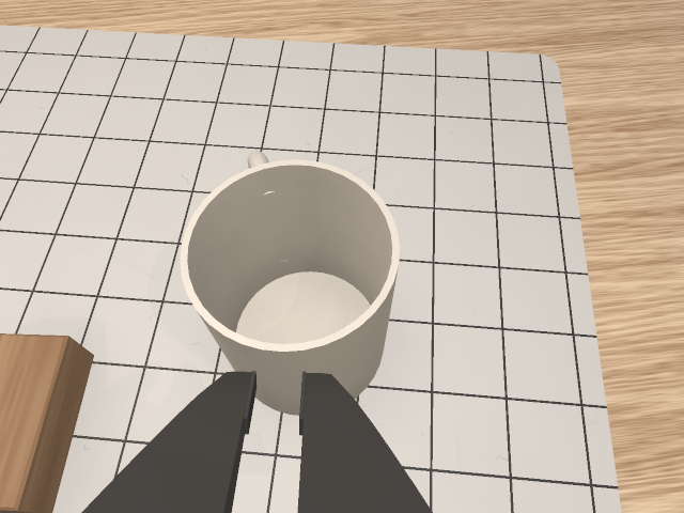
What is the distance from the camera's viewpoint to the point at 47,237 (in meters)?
0.359

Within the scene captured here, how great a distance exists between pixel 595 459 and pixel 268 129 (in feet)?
0.982

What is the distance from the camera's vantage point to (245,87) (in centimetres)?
42.2

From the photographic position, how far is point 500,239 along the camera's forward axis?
0.354 m

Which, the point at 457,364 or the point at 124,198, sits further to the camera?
the point at 124,198

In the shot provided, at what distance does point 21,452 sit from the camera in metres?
0.260

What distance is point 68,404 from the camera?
0.291m

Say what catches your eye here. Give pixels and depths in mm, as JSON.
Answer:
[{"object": "block", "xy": [37, 416], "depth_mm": 268}, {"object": "mug", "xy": [294, 275], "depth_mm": 339}]

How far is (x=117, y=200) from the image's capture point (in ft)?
1.222

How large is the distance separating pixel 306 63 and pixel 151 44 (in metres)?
0.131

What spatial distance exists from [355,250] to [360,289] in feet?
0.136

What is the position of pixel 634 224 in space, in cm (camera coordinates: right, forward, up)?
(19.4, 35.9, 2.1)

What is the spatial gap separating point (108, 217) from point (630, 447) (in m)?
0.347

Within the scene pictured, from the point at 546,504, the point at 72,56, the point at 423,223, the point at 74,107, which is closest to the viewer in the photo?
the point at 546,504

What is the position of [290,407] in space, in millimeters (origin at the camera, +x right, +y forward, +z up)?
(-27, 287, -80)

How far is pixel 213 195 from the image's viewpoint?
0.782ft

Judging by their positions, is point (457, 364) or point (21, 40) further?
point (21, 40)

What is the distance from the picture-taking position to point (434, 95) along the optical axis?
0.416 meters
